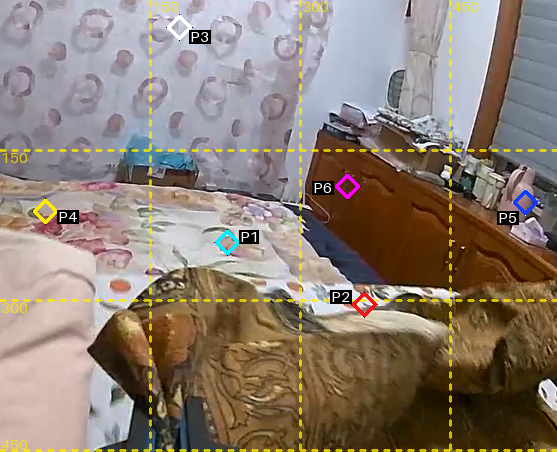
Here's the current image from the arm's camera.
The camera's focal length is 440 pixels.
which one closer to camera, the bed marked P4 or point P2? point P2
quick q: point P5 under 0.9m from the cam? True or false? false
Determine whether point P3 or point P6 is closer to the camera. point P3
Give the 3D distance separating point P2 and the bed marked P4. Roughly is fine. 1.0m
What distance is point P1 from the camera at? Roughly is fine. 1.3m
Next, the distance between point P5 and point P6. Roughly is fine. 0.9m
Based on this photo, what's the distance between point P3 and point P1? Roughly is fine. 1.2m
